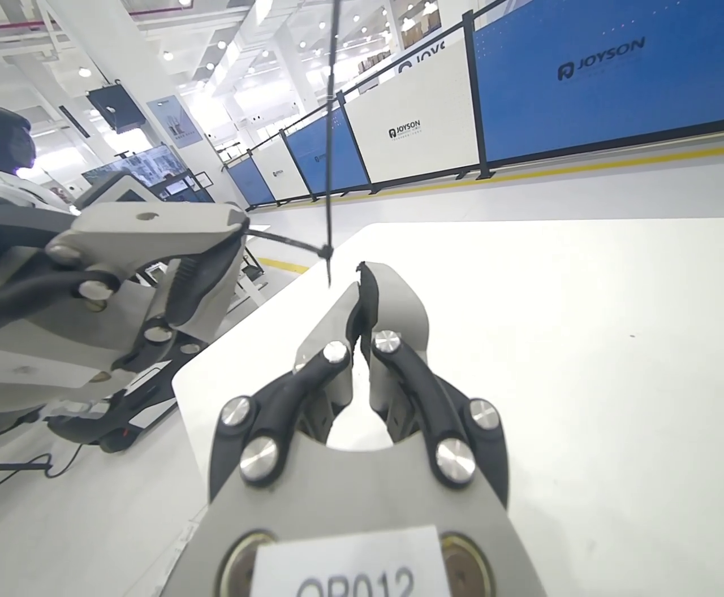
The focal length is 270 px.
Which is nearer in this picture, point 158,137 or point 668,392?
point 668,392

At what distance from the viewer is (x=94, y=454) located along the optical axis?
1.43 m

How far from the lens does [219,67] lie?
464.3 cm

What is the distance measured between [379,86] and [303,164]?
5.504 ft

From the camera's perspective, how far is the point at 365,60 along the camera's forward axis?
4246mm

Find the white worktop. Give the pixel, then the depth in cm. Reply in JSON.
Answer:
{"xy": [567, 338], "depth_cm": 26.2}

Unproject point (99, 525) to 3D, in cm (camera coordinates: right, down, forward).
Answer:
(-116.5, 105.3, 107.7)

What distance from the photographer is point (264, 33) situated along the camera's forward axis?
14.589ft

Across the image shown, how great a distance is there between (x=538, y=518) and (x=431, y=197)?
8.105 feet

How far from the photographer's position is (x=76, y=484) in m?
1.30

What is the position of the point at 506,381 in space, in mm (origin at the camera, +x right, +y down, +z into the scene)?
(140, 96, 252)

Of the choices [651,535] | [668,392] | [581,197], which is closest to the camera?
[651,535]

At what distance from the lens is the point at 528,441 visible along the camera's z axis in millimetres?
210

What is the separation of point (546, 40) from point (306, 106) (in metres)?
4.74

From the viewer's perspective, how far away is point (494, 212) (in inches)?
71.03

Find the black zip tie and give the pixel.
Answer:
(329, 141)

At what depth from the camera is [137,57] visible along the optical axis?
3681 mm

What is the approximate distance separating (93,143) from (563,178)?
6.22 m

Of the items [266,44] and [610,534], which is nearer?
[610,534]
